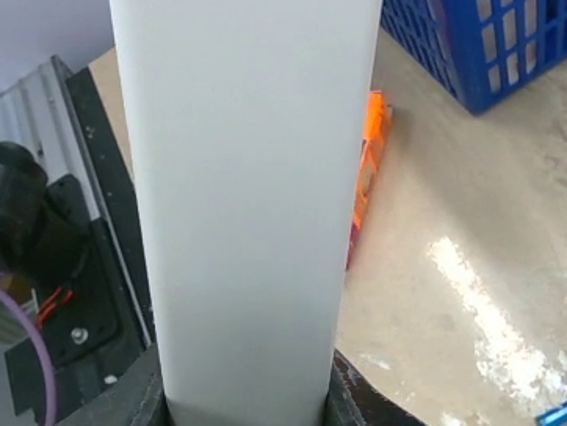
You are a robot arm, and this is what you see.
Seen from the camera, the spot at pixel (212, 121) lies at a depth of 7.4 cm.
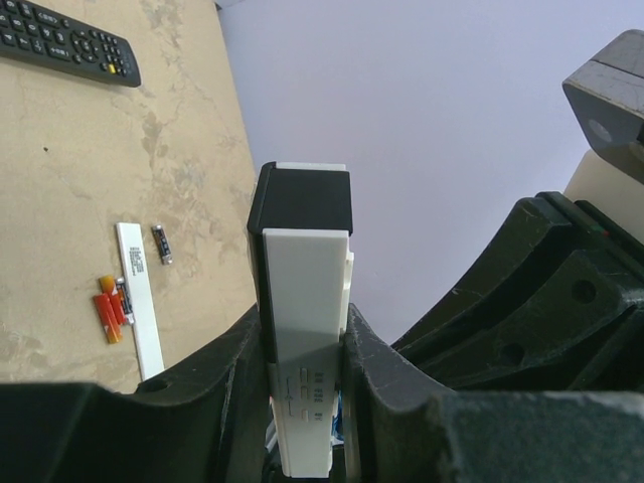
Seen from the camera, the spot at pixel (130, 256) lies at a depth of 36.4 cm.
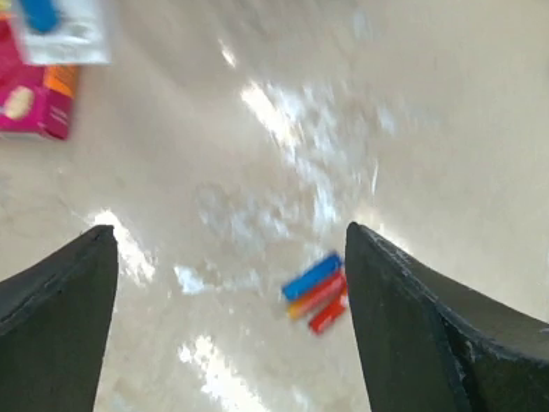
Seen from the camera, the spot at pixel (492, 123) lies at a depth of 36.2 cm.
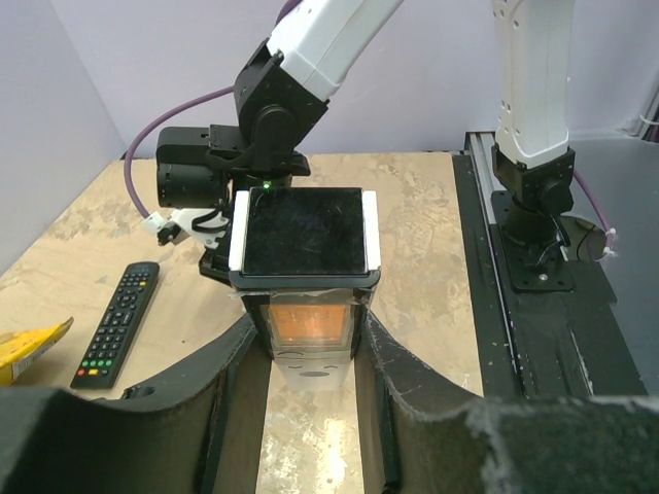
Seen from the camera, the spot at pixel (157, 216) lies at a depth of 43.8 cm.
